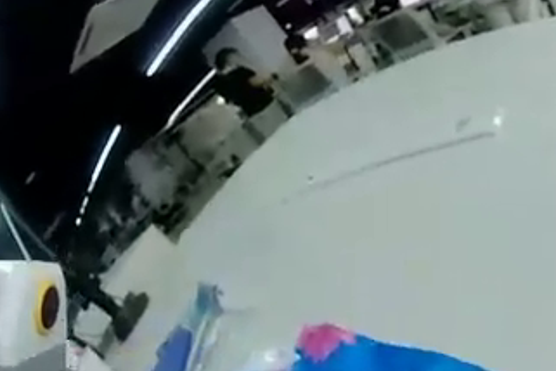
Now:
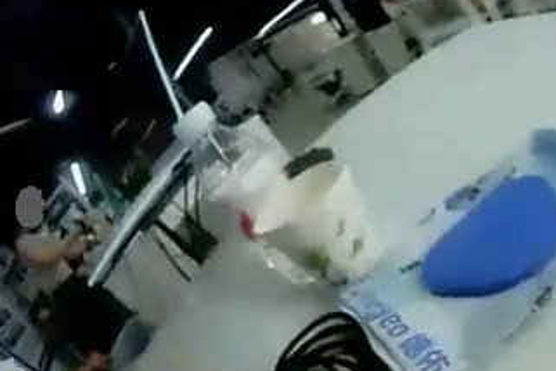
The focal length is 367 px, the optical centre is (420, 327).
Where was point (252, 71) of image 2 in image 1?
[165, 163]
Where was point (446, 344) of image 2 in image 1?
out of view
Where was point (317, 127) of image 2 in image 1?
hidden
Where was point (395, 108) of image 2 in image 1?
[199, 236]
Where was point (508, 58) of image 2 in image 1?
[282, 161]
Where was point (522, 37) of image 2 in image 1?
[312, 126]
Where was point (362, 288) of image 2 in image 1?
out of view
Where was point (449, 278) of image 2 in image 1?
out of view
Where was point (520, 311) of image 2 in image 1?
out of view
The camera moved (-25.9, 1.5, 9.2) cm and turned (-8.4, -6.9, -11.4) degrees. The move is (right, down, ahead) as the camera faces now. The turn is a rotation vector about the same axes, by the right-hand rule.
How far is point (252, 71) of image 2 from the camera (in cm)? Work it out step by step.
Match in image 1: (165, 163)
Lens distortion: too large to triangulate
Depth ~ 359.8 cm
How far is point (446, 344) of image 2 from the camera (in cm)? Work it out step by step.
Match in image 1: out of view, so can't triangulate
Depth ~ 19.0 cm
